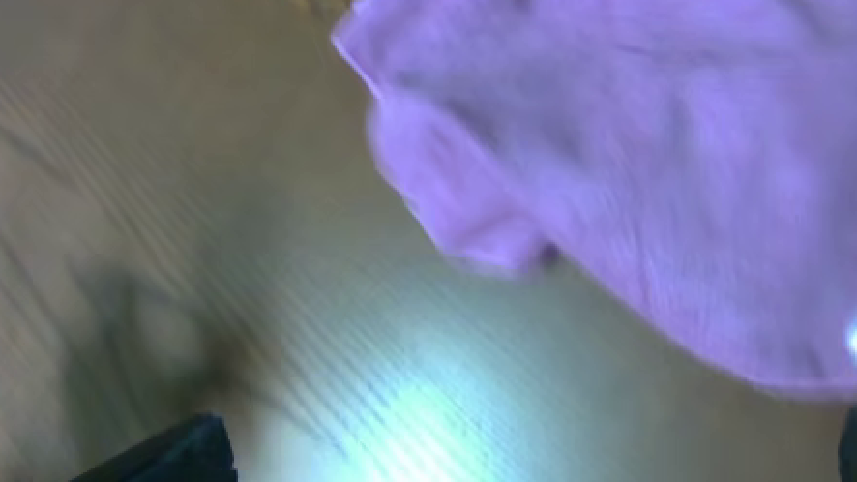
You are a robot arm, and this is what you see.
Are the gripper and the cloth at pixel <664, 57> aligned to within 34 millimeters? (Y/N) N
